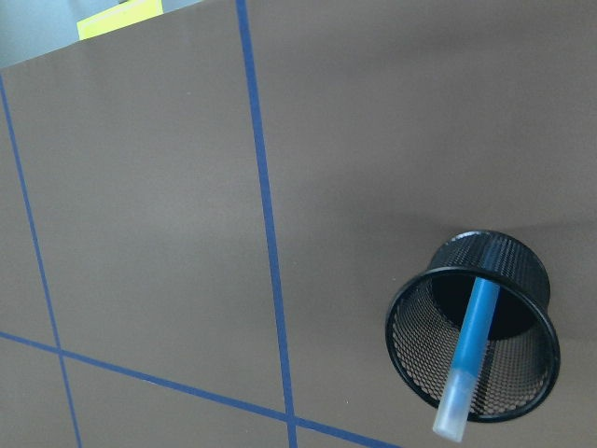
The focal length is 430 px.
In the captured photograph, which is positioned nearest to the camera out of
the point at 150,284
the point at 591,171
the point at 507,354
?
the point at 591,171

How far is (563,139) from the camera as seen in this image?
0.283 meters

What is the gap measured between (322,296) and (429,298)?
100mm

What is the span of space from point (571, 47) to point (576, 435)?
0.275 m

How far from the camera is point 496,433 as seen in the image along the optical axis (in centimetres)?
34.6

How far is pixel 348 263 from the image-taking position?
37.9 centimetres

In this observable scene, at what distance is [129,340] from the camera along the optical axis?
0.555 meters

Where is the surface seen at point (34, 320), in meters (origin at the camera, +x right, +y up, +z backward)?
(-0.405, -0.151, -0.660)

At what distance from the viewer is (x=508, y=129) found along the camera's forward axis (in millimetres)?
298

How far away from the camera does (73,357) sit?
0.629 meters

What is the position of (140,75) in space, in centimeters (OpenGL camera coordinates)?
(-16.6, 15.5, -45.2)

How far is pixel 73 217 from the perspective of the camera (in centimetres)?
55.9

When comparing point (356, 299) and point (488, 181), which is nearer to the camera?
point (488, 181)

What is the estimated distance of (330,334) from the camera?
0.404 m

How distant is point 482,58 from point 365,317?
0.742 ft

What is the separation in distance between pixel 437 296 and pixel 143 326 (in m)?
0.366

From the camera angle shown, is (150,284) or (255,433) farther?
(150,284)

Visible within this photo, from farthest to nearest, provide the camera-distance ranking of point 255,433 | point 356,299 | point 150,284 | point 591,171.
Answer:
point 150,284
point 255,433
point 356,299
point 591,171

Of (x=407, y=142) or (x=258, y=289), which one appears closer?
(x=407, y=142)

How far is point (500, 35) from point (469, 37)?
0.064 ft

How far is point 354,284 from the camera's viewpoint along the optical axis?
38.0 centimetres

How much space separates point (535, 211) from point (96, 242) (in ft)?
1.608

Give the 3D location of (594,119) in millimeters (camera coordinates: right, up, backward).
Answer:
(188, 65, -273)
